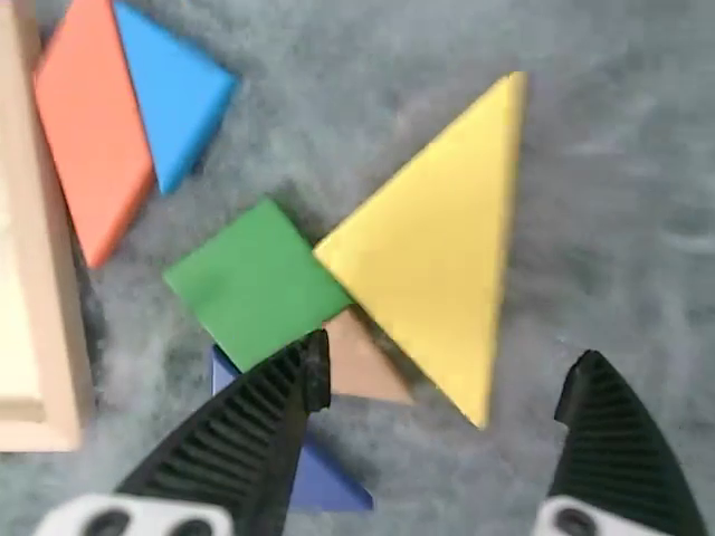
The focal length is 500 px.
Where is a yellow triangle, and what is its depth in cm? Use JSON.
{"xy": [440, 257], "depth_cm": 13.0}
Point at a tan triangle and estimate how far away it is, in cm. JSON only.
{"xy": [364, 365], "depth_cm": 13.8}
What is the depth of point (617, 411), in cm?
9.5
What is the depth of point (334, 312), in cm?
13.5
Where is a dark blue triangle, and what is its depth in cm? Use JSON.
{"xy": [317, 481], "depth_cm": 14.7}
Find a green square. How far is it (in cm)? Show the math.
Location: (255, 280)
Endpoints: (204, 327), (311, 247)
Size in the image = √((311 − 204)² + (327 − 247)²) = 134 px
Real size ≈ 3.6 cm
Distance = focal length × real size ÷ size in the image = 500 × 3.6 ÷ 134 = 13.4 cm
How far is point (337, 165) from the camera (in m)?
0.134
